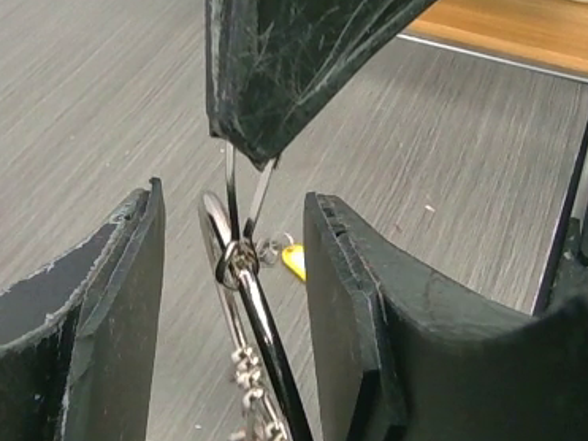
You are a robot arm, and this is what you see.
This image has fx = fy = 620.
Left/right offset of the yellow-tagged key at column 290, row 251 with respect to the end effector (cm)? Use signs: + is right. 3.6
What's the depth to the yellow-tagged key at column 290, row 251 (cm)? 49.4
